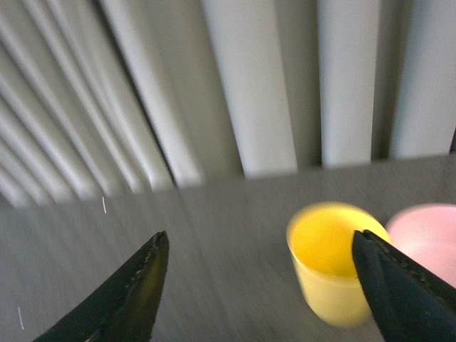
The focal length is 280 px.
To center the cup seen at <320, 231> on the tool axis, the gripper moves 7.5 cm to the right and 10.2 cm down.
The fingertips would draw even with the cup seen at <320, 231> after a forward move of 11.9 cm.
